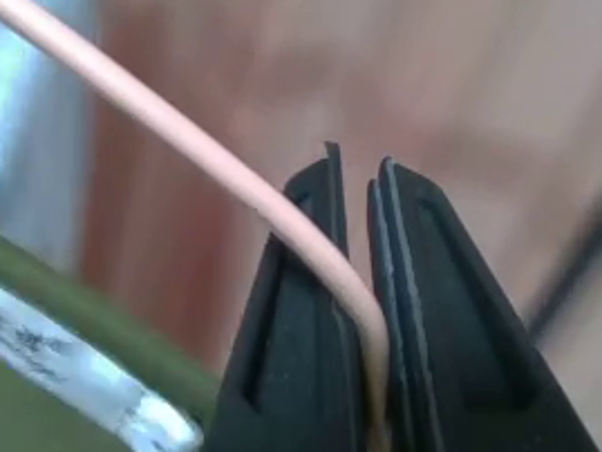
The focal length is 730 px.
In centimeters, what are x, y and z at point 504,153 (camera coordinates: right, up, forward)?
(23.2, 8.3, 82.0)

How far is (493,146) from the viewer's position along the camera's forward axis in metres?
0.82

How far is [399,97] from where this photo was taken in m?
0.81

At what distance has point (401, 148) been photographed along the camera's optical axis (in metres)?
0.84

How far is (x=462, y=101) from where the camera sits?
794 millimetres

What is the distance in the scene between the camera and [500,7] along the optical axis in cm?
72.6

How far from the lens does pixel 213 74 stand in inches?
32.79

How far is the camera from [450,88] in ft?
2.58

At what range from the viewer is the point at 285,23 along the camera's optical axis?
782 mm

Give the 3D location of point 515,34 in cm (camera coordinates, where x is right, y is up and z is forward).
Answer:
(22.1, 19.7, 73.8)

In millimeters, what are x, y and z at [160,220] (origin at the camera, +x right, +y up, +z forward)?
(-189, 8, 980)

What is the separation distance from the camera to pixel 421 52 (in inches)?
30.33
